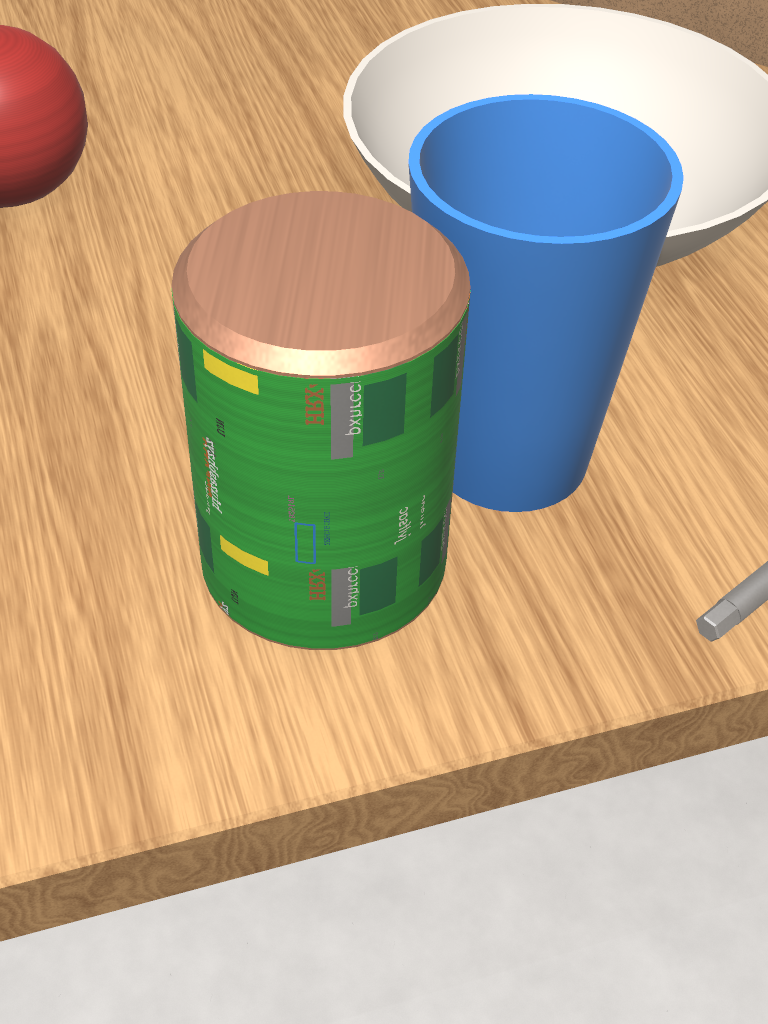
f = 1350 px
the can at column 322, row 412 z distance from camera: 32cm
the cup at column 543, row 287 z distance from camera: 35cm
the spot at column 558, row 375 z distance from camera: 38cm
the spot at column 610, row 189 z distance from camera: 40cm
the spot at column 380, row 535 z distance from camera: 35cm
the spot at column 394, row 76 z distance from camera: 55cm
